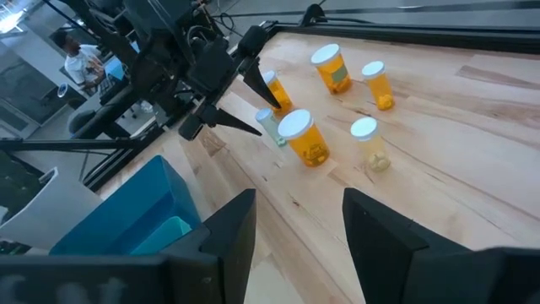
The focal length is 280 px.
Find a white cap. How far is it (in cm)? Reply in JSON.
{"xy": [297, 122], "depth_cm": 33.4}
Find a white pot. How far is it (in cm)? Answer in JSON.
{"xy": [64, 202], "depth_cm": 49.7}
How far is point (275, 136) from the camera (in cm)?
42.8
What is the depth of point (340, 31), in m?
0.565
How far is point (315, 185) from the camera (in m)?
0.346
